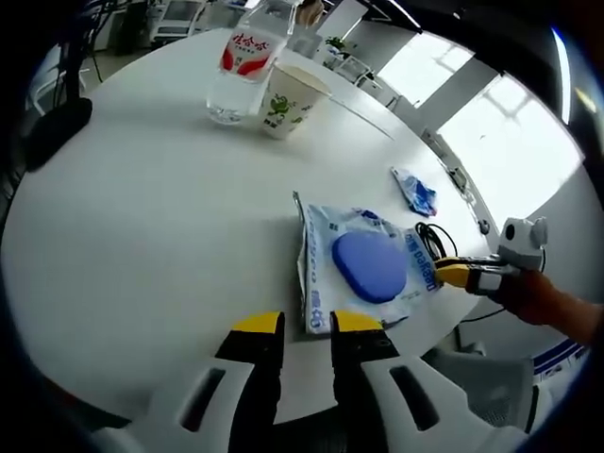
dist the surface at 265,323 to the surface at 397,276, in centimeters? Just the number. 15.6
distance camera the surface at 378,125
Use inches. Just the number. 22.7
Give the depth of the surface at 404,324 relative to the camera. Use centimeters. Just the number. 18.6
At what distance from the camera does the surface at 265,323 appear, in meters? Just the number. 0.091
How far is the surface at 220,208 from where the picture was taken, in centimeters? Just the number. 14.3
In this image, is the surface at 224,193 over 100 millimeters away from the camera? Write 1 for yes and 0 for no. 1
